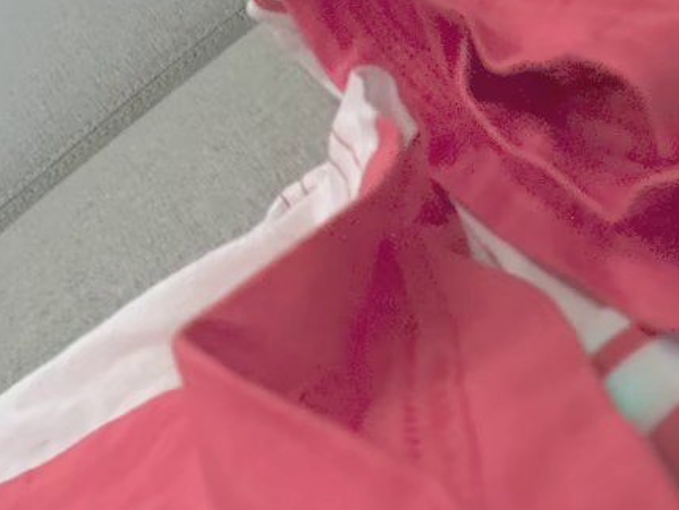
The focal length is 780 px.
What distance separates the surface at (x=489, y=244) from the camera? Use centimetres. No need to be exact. 12
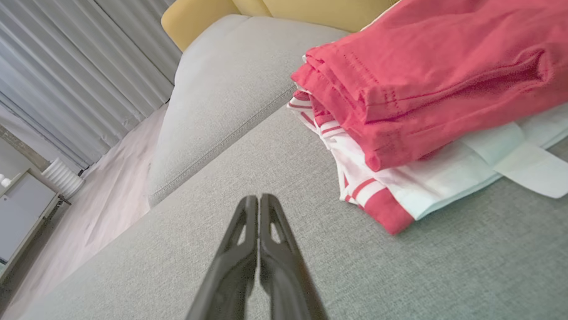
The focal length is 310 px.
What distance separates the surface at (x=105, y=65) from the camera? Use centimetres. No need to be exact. 327
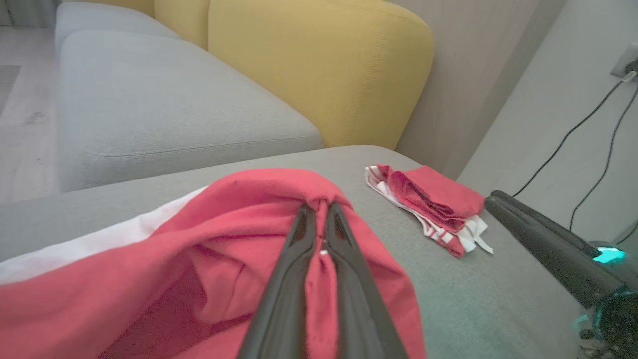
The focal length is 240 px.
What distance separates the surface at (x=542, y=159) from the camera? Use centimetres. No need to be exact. 79
